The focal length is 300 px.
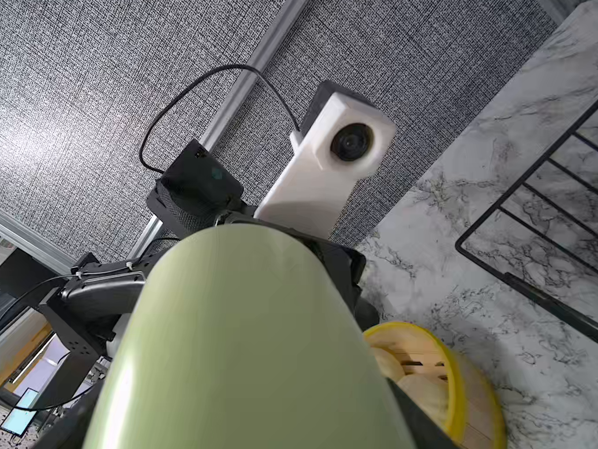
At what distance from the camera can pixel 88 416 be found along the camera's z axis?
68mm

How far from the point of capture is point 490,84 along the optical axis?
2.255ft

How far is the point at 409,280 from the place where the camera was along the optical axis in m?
0.510

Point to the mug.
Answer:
[243,364]

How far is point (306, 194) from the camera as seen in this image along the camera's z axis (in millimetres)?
177

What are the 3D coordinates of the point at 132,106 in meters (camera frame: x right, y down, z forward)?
(-0.356, -0.237, 0.577)

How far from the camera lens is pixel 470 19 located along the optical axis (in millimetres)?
641

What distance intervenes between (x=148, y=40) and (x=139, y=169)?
9.67 inches

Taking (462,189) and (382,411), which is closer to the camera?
(382,411)

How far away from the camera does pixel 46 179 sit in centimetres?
58.7

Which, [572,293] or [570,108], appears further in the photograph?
[570,108]

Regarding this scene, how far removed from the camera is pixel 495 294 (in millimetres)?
397

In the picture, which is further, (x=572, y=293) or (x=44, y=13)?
(x=44, y=13)

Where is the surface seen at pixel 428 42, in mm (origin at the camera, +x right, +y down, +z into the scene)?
(241, -332, 641)

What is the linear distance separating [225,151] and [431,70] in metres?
0.442

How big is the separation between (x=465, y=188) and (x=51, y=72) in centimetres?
80.6

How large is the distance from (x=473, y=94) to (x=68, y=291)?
0.808 meters

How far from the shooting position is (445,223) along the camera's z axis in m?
0.524
